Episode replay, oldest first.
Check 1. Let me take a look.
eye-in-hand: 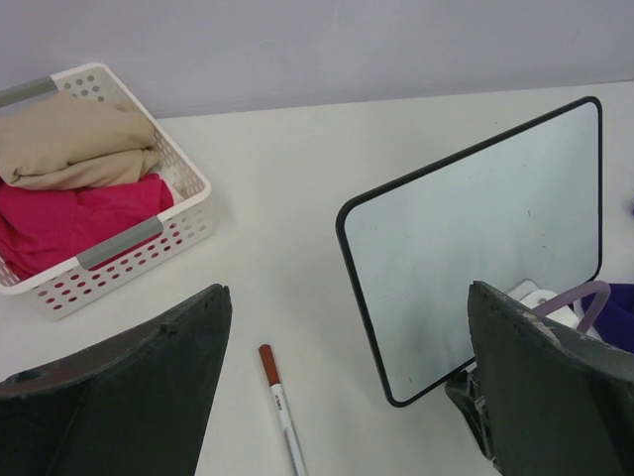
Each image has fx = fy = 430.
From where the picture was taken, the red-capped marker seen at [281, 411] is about 0.402 m away.
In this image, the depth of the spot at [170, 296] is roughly 0.480 m.
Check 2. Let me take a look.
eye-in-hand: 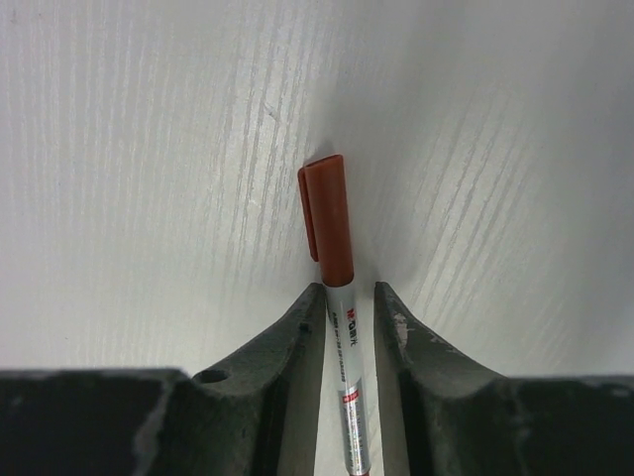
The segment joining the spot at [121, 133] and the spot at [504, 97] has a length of 0.113 m.
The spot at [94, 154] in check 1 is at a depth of 0.468 m.
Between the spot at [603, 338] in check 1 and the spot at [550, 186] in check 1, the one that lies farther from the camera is the spot at [603, 338] in check 1.
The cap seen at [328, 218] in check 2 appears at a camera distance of 0.130 m.
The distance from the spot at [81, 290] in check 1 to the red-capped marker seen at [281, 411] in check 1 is 0.235 m.
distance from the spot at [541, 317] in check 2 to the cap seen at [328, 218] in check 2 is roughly 0.085 m
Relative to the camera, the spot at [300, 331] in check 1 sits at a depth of 0.456 m.
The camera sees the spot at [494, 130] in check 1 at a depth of 0.651 m.
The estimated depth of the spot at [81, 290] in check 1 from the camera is 0.448 m.
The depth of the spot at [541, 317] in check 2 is 0.146 m.
